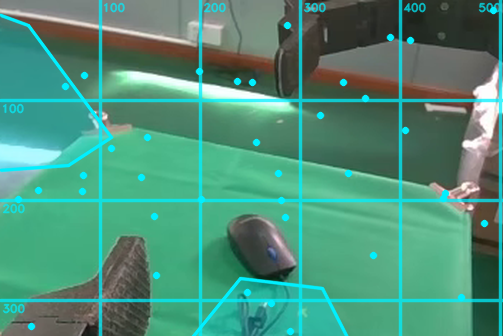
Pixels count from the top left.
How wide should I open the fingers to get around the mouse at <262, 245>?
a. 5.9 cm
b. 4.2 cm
a
